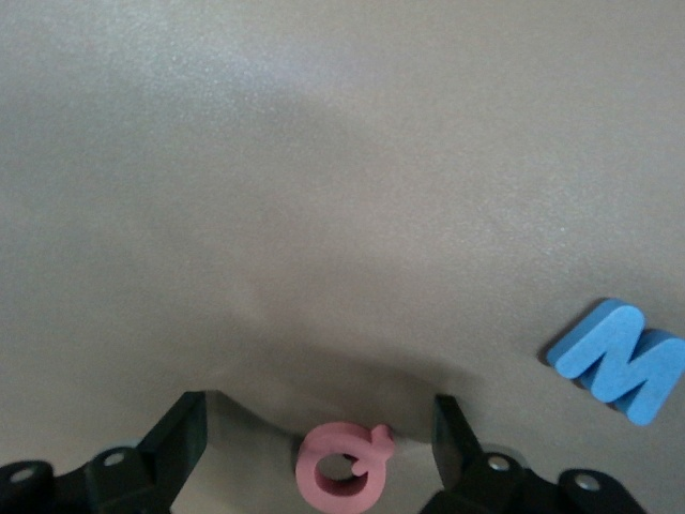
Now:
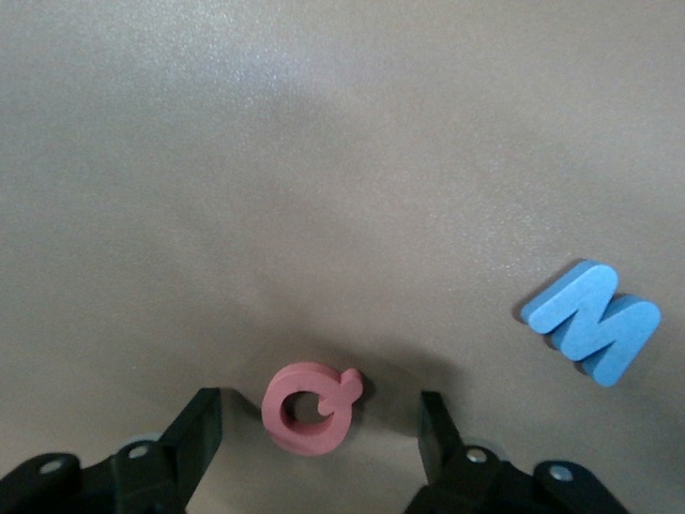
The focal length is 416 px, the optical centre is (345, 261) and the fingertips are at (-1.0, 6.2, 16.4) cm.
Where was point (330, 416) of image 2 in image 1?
[365, 476]
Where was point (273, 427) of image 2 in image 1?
[307, 490]
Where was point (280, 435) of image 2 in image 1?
[316, 498]
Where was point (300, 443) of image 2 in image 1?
[336, 504]
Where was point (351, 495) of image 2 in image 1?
out of view
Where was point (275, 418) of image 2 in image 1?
[310, 481]
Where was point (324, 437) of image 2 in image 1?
[360, 497]
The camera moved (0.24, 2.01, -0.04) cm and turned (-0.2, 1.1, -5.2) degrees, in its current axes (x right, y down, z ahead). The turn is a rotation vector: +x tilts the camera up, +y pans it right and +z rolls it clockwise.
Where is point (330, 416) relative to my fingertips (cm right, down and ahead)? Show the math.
In image 1: (365, 476)
Lens distortion: small
With the camera's turn undone = (365, 476) rotated by (0.2, -1.1, 5.2) degrees = (338, 475)
Disparity in y = 475 − 416 = 59 px
Pixels from centre = 475 − 261 = 214 px
Depth = (focal length × move down − pixels from centre × move ahead) ÷ disparity = (416 × 2.01 − 214 × (-0.04)) ÷ 59 = (836.16 − (-8.56)) ÷ 59 = 844.72 ÷ 59 = 14.3 cm
Right of the camera = (x − centre x) × depth ÷ focal length = (330 − 345) × 14.3 ÷ 416 = -0.5 cm
Down from the camera = (y − centre y) × depth ÷ focal length = (416 − 261) × 14.3 ÷ 416 = 5.3 cm
From the fingertips = (right, down, depth) − fingertips = (-0.5, 5.3, 14.3) − (-1.0, 6.2, 16.4) = (0.5, -0.9, -2.1) cm
Between the fingers? maybe
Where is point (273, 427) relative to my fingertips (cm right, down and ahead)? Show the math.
In image 1: (307, 490)
Lens distortion: small
With the camera's turn undone = (307, 490) rotated by (0.2, -1.1, 5.2) degrees = (278, 484)
Disparity in y = 484 − 427 = 57 px
Pixels from centre = 484 − 261 = 223 px
Depth = (focal length × move down − pixels from centre × move ahead) ÷ disparity = (416 × 2.01 − 223 × (-0.04)) ÷ 57 = (836.16 − (-8.92)) ÷ 57 = 845.08 ÷ 57 = 14.8 cm
Right of the camera = (x − centre x) × depth ÷ focal length = (273 − 345) × 14.8 ÷ 416 = -2.6 cm
Down from the camera = (y − centre y) × depth ÷ focal length = (427 − 261) × 14.8 ÷ 416 = 5.9 cm
From the fingertips = (right, down, depth) − fingertips = (-2.6, 5.9, 14.8) − (-1.0, 6.2, 16.4) = (-1.6, -0.3, -1.6) cm
Between the fingers? yes
